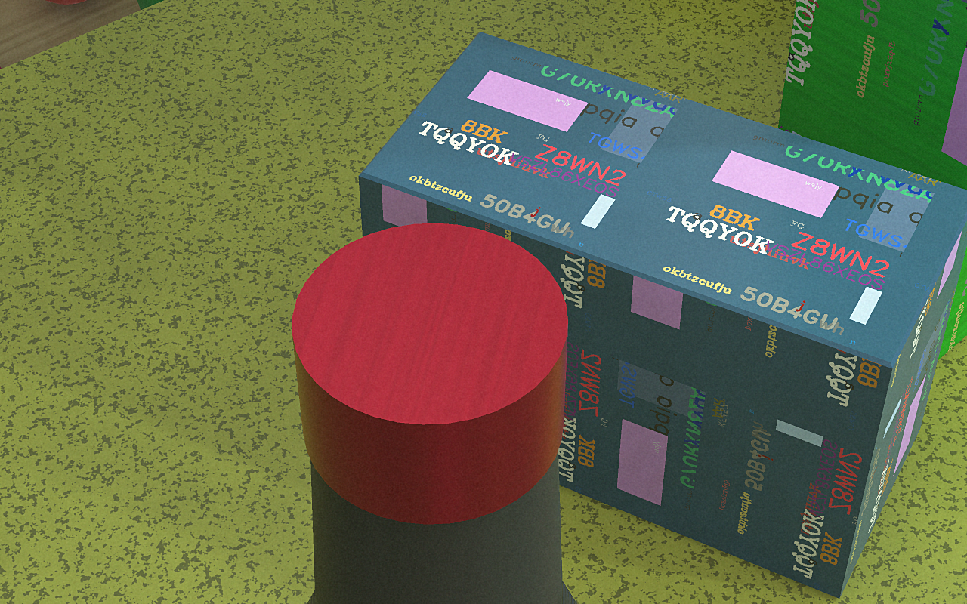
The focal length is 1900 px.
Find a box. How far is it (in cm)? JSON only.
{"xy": [699, 295], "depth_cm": 41.2}
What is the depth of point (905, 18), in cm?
44.5
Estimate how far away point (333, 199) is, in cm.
55.7
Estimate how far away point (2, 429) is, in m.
0.496
